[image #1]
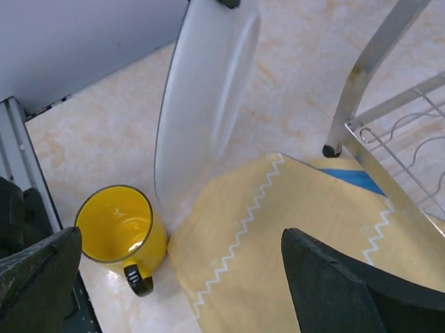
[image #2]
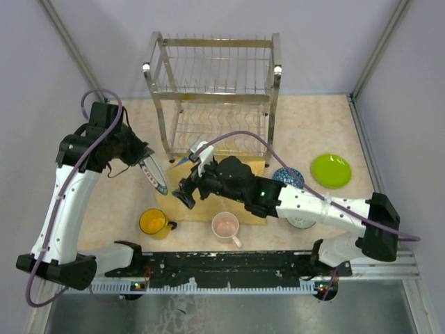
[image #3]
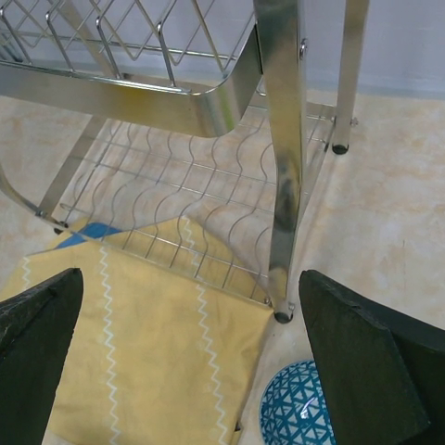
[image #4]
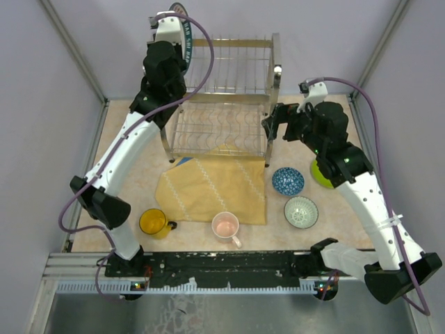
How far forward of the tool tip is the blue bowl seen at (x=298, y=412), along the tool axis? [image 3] about 1.8 cm
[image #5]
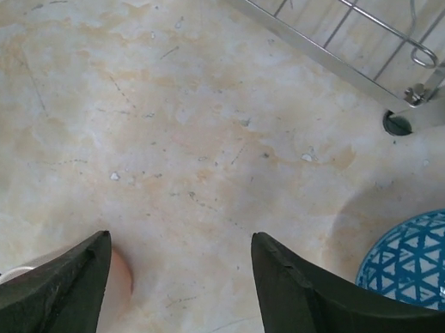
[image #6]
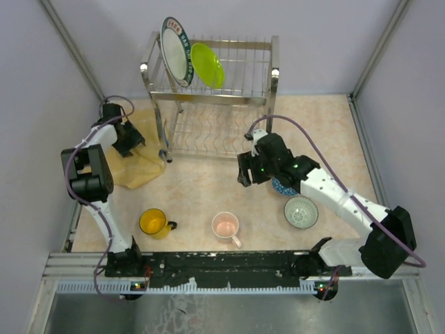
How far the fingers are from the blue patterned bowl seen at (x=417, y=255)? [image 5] about 19.9 cm
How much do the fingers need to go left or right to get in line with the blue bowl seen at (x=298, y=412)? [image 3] right: 11.3 cm
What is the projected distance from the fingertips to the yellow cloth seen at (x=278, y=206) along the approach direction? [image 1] about 16.4 cm
